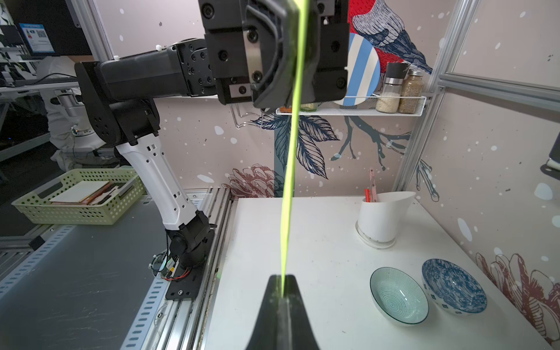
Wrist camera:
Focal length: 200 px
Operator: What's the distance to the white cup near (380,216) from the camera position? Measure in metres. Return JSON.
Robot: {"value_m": 0.531}
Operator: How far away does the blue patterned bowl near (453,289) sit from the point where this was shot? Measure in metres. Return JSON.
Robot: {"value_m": 0.473}
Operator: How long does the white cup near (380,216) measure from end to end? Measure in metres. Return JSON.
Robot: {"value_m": 0.164}
